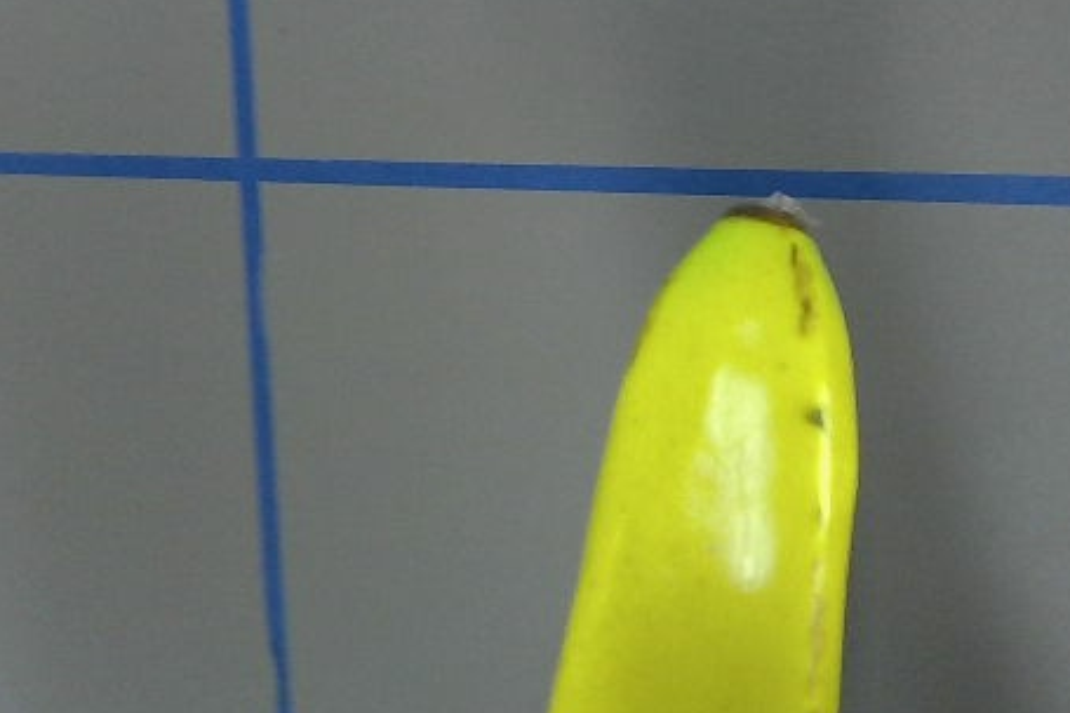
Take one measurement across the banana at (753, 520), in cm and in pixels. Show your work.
Actual span ≈ 3.7 cm
Endpoints: (595, 494), (850, 536)
Span in the image = √((850 − 595)² + (536 − 494)²) = 258 px
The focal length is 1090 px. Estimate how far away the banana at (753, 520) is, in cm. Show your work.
Depth = focal length × actual span / span in the image = 1090 × 3.7 / 258 = 15.6 cm
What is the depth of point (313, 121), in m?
0.450
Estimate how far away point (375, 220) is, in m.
0.448
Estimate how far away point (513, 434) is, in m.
0.442
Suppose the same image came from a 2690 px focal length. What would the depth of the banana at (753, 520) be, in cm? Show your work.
Depth = focal length × actual span / span in the image = 2690 × 3.7 / 258 = 38.6 cm
